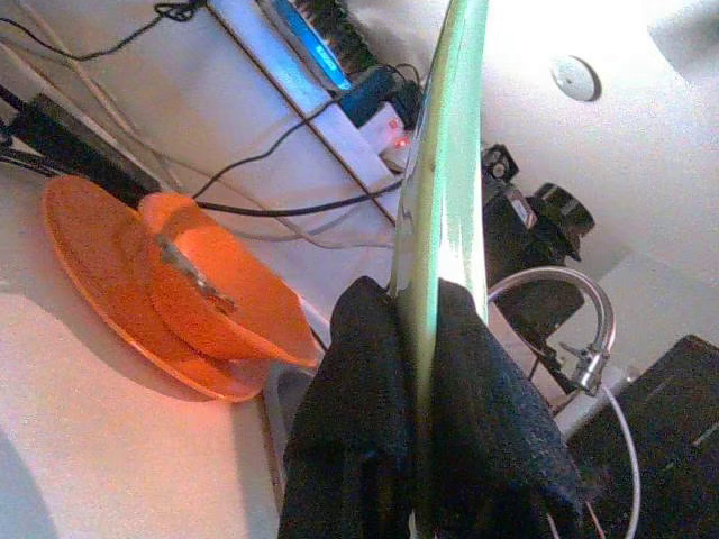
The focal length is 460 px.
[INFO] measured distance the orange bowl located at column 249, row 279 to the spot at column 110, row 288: 166 mm.
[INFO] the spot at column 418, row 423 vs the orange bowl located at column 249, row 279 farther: The orange bowl located at column 249, row 279.
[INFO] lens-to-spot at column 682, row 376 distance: 678 mm.
